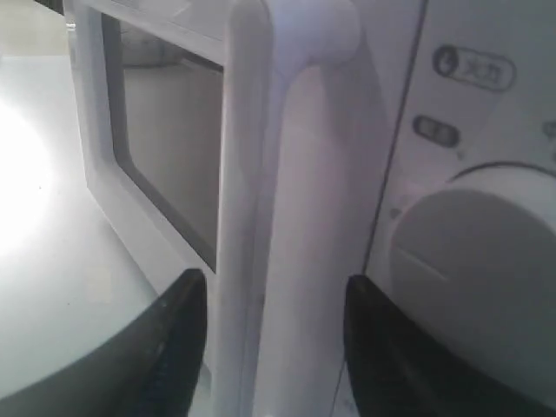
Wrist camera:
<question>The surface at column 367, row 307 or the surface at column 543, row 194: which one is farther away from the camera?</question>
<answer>surface at column 367, row 307</answer>
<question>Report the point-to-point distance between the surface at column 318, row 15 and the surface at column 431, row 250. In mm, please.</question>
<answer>59</answer>
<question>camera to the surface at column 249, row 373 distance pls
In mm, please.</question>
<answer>157</answer>
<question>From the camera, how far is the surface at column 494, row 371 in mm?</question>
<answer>83</answer>
